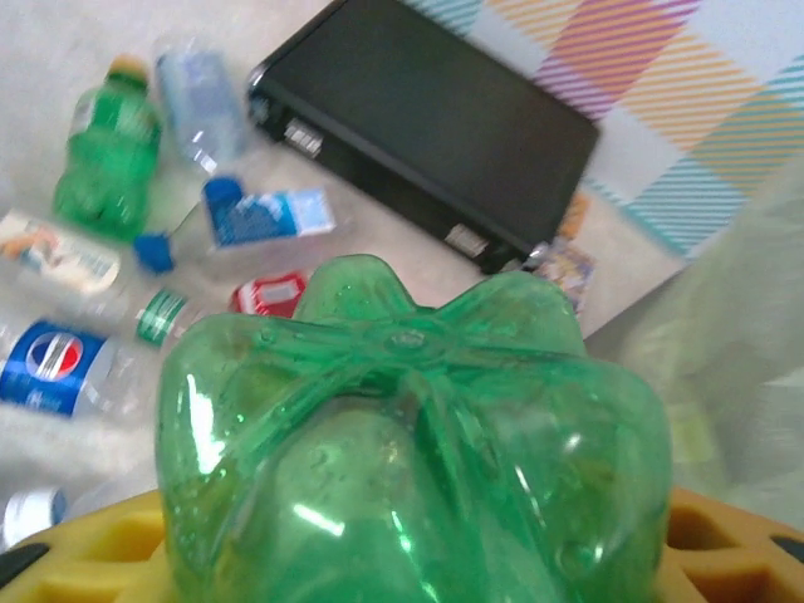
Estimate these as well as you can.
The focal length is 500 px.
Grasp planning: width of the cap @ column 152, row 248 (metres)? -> about 0.022 m
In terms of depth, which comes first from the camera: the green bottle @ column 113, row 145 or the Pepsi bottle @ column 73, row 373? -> the Pepsi bottle
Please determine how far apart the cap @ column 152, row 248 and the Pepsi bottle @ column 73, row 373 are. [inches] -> about 4.0 in
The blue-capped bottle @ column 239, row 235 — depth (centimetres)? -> about 35.6 cm
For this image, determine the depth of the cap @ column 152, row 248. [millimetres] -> about 349 mm
